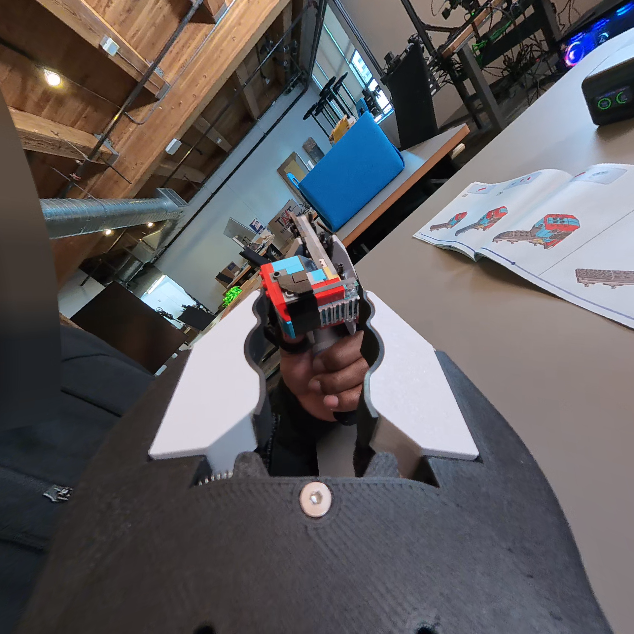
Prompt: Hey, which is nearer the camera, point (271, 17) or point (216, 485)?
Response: Point (216, 485).

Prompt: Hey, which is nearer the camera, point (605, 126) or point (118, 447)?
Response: Point (118, 447).

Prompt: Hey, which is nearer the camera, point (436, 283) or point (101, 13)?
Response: Point (436, 283).

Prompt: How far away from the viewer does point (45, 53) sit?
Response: 248.1 centimeters.

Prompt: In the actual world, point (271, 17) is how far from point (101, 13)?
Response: 208.7 centimeters.

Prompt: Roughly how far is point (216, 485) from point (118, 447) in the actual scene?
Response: 2.8 centimeters.

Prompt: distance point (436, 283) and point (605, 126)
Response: 26.8 centimeters.

